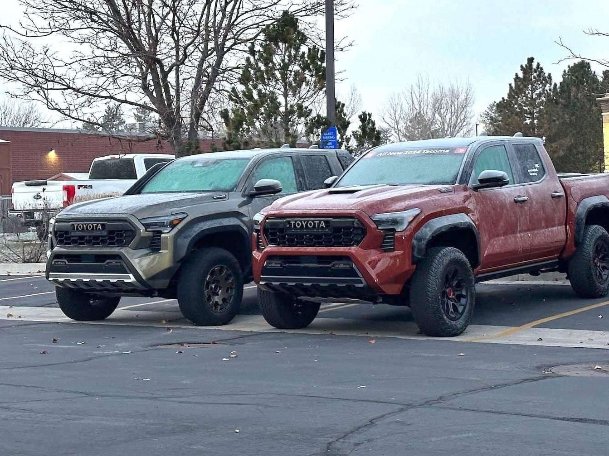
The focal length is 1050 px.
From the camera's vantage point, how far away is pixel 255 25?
2755cm

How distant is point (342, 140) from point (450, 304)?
11879mm

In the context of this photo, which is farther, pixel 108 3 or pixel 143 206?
pixel 108 3

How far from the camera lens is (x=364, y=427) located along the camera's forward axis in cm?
641

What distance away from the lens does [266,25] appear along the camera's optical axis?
27123 mm

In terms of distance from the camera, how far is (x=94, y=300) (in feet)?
43.2

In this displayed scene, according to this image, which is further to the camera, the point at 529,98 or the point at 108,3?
the point at 529,98

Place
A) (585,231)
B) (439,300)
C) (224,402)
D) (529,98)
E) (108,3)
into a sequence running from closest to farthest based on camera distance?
(224,402), (439,300), (585,231), (108,3), (529,98)

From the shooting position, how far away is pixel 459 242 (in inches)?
440

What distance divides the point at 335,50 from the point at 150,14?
4904 mm

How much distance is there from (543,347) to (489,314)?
249 cm

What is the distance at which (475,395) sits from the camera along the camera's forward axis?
738cm

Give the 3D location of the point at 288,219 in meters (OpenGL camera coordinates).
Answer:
(-0.16, 0.08, -10.57)

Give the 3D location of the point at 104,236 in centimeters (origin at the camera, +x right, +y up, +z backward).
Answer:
(-223, -10, -1167)

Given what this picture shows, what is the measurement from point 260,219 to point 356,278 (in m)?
1.38

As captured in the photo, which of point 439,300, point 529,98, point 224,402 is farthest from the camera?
point 529,98

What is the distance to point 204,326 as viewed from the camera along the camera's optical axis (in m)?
11.9

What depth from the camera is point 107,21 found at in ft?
88.2

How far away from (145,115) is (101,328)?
69.4 feet

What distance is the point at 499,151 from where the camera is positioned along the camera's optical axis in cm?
1199

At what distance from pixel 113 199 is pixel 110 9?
612 inches

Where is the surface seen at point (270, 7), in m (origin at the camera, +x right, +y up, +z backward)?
(-0.91, 5.83, -27.61)

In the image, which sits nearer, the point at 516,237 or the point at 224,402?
the point at 224,402
